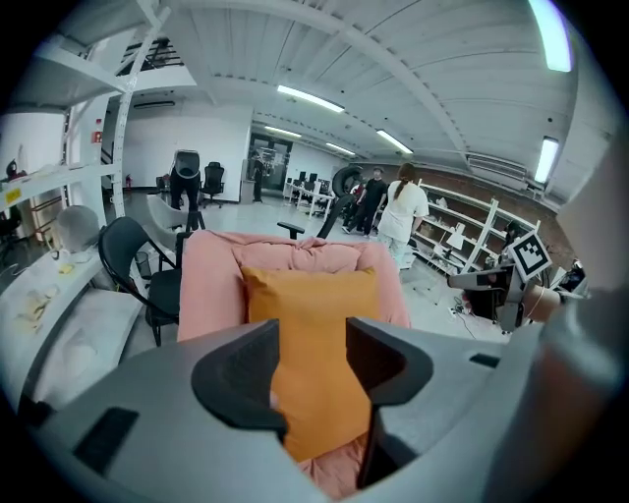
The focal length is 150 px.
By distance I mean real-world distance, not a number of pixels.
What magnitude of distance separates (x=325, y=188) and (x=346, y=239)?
1.633m

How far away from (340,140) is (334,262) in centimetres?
585.0

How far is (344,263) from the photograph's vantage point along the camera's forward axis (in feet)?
1.487

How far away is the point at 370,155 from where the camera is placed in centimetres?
501.0

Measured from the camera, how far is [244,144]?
329.2 cm

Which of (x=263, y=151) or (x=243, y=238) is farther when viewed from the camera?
(x=263, y=151)

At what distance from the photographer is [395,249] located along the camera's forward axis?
167.3 cm

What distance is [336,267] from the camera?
43.5 cm

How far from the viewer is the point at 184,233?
746 millimetres

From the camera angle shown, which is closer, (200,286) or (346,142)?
(200,286)

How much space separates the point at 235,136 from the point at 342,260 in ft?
14.679

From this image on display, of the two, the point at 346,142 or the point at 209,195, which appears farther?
the point at 346,142

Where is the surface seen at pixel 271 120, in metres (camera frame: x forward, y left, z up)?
(3.678, 1.261, 3.990)

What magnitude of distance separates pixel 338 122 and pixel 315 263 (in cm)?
459.6

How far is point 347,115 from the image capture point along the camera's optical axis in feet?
9.153

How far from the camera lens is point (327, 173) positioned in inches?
209.35

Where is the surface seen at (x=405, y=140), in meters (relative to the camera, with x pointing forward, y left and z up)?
(3.116, -2.526, 2.926)

